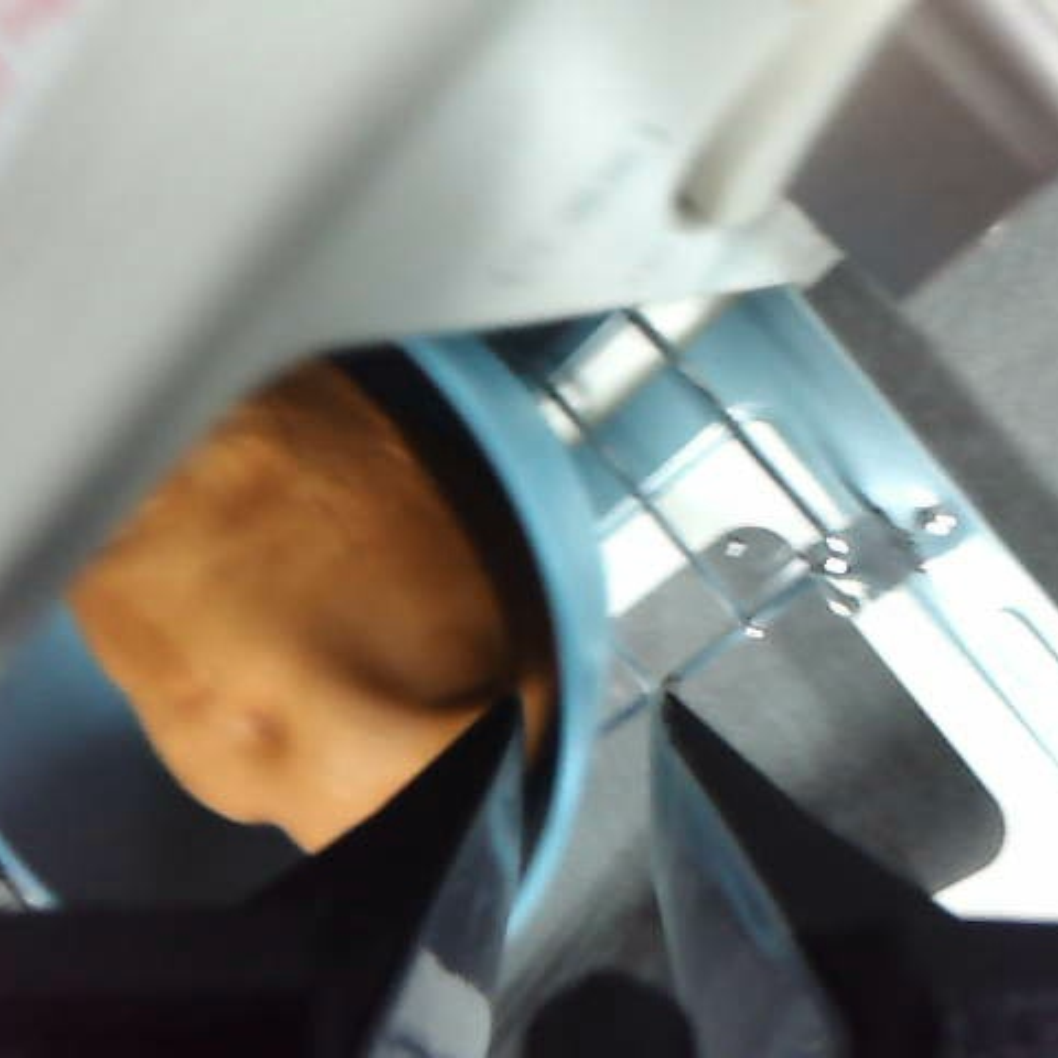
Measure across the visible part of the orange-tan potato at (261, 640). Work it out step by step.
Actual size: about 5.3 cm
Edges: (142, 722), (449, 511)
Apparent size = sqrt((449 - 142)^2 + (722 - 511)^2) = 373 px
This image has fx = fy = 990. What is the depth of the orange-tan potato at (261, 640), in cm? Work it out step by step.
Distance = focal length * actual size / apparent size = 990 * 5.3 / 373 = 14.1 cm
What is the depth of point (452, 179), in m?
0.053
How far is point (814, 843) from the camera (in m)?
0.092
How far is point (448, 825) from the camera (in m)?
0.094
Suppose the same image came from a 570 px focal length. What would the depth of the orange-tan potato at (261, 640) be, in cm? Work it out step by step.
Distance = focal length * actual size / apparent size = 570 * 5.3 / 373 = 8.1 cm
